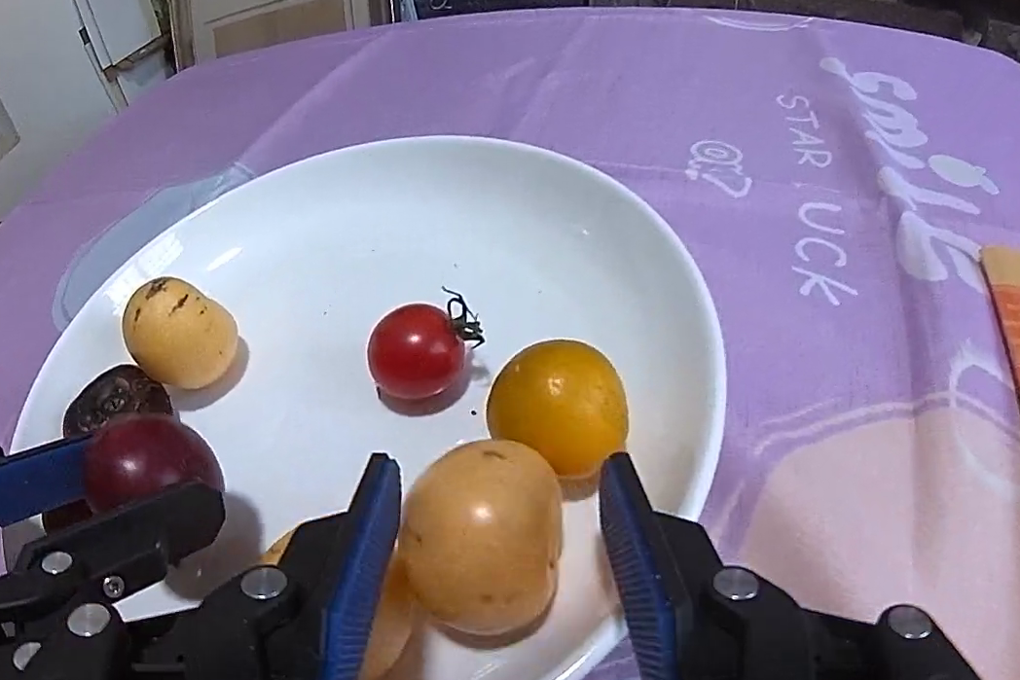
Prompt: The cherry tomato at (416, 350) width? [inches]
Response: In reality, the cherry tomato at (416, 350) is 1.5 inches wide.

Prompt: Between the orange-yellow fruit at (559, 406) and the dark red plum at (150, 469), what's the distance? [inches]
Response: The orange-yellow fruit at (559, 406) and the dark red plum at (150, 469) sit about 4.2 inches from each other.

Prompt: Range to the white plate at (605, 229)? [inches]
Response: From the lens, the white plate at (605, 229) is about 8.3 inches away.

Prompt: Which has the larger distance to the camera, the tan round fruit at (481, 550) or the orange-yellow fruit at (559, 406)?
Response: Of the tan round fruit at (481, 550) and the orange-yellow fruit at (559, 406), the one sitting further away is the orange-yellow fruit.

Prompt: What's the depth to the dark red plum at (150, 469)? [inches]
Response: Measured from the camera, the dark red plum at (150, 469) is 5.2 inches away.

